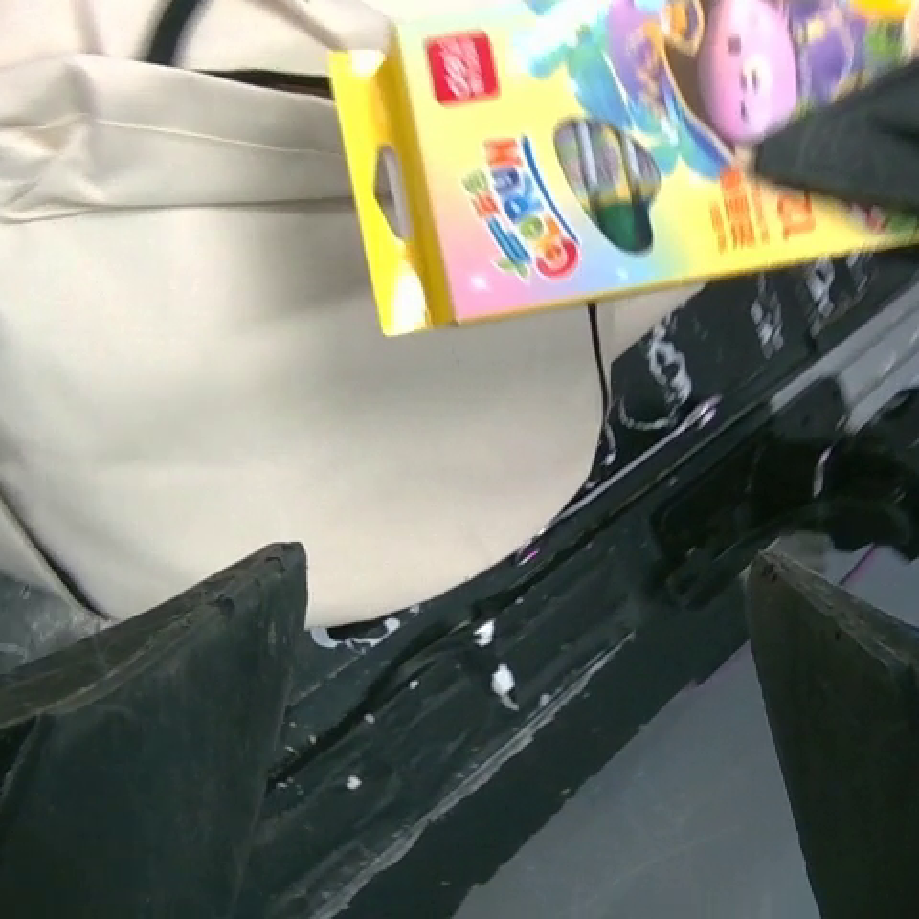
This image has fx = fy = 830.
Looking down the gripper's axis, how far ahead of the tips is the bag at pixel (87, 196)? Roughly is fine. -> 15 centimeters.
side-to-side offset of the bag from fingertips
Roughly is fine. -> Left: 14 centimeters.
